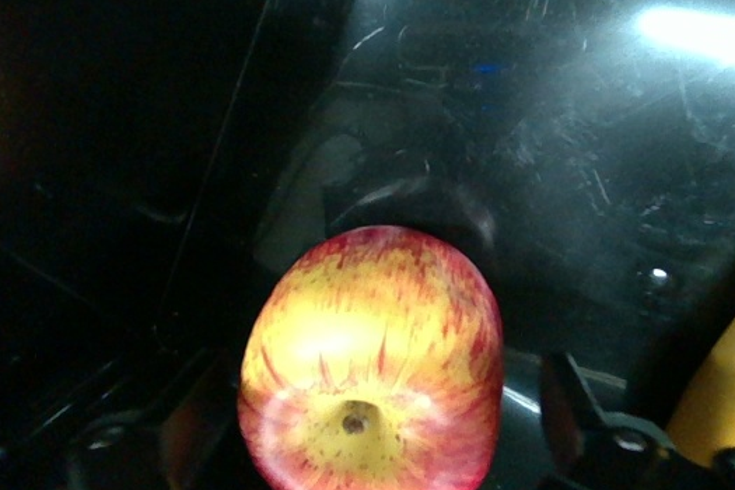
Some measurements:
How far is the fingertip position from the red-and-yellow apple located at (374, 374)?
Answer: 52 mm.
